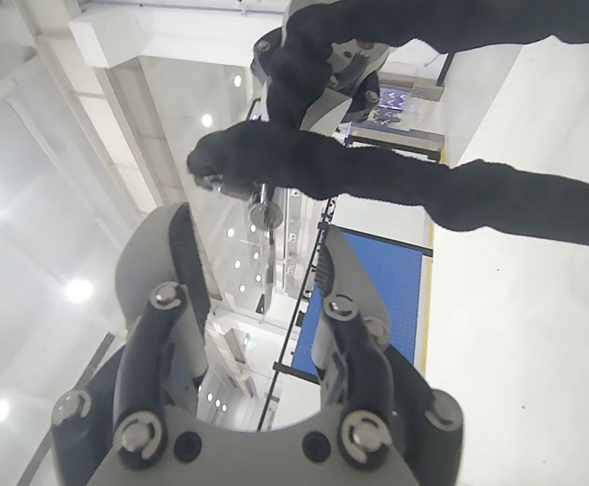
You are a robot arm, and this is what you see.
How much more remote from the camera is point column 427, row 117 than point column 529, row 315 (centimeters)? Round it. Just the number. Answer: 421
How far apart are point column 308, row 185 and point column 427, row 117 in real space, point to point (centimeters)? Round it. Just the number. Answer: 514
Camera distance of point column 448, row 464 (centimeters)? Round it. Just the number. Answer: 7
